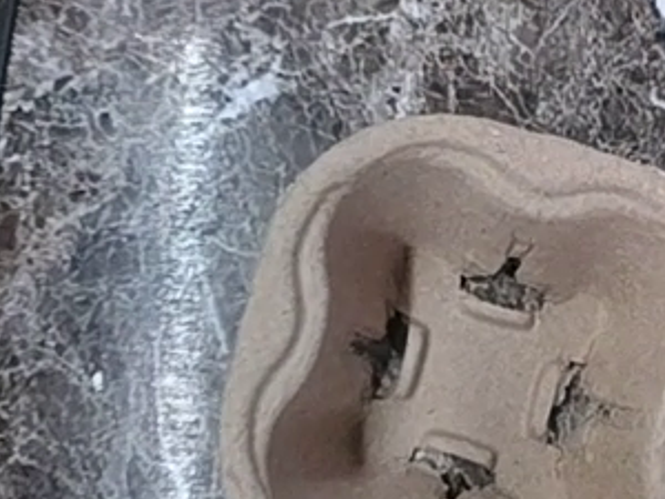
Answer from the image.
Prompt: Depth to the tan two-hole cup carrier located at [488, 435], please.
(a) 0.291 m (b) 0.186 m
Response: b

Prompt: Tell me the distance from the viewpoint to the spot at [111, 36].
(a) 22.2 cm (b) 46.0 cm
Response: a

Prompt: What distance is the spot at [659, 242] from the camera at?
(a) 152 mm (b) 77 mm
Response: a

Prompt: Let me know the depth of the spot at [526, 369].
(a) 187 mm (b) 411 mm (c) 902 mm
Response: a

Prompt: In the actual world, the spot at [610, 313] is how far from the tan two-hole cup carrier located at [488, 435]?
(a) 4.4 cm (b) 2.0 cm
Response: a

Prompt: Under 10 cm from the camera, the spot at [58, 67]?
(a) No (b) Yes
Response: a

